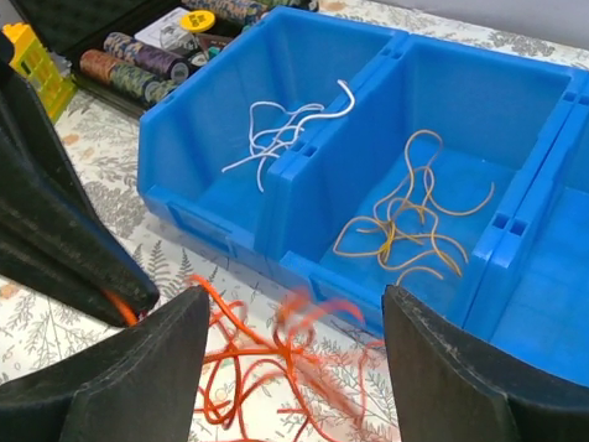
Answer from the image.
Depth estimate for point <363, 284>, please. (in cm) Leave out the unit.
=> 40.5
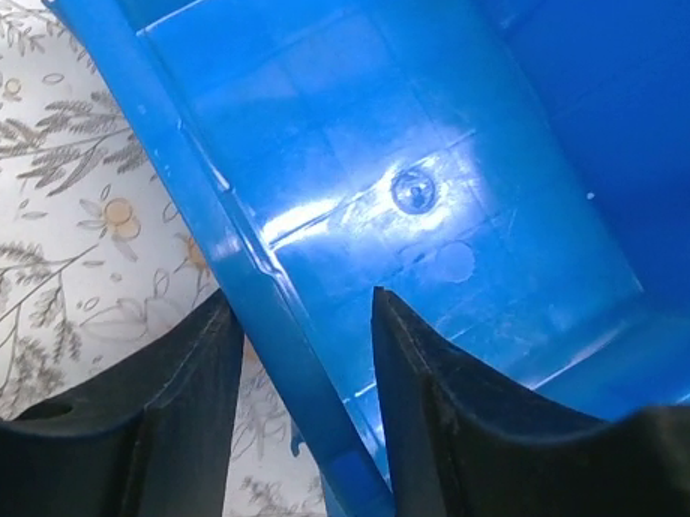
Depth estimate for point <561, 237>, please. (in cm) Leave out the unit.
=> 23.9
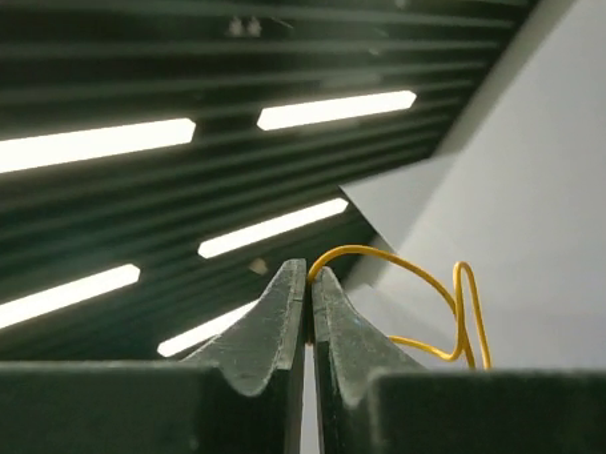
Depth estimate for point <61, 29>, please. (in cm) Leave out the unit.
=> 139.6
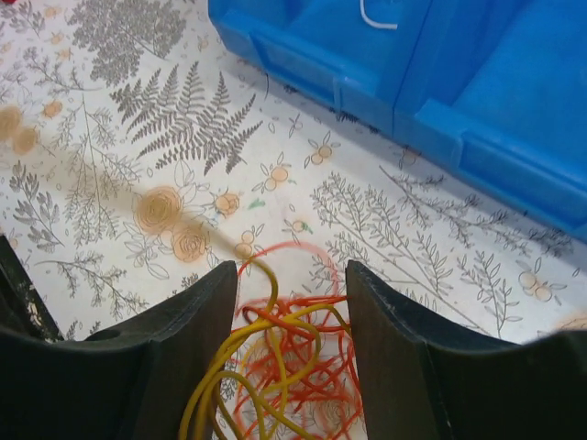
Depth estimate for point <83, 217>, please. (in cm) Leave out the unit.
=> 29.3
